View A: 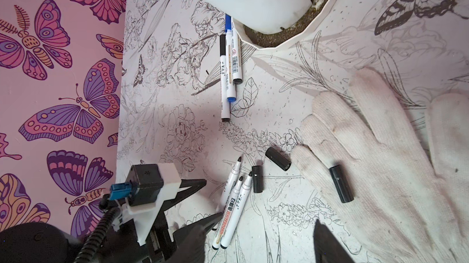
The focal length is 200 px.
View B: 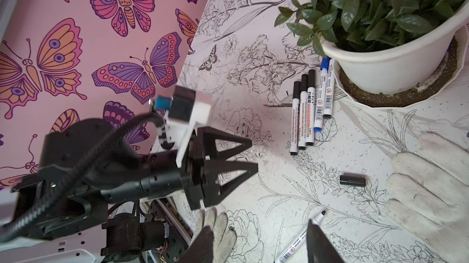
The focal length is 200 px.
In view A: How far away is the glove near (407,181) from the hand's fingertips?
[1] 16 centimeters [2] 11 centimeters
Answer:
[1]
